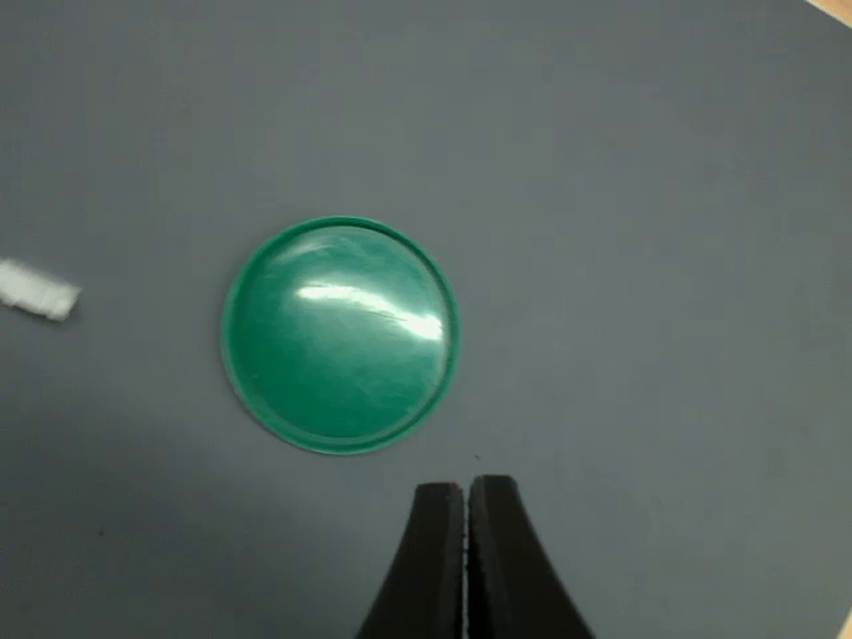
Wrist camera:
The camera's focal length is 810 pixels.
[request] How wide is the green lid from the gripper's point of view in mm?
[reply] 87
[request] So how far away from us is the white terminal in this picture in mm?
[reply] 288
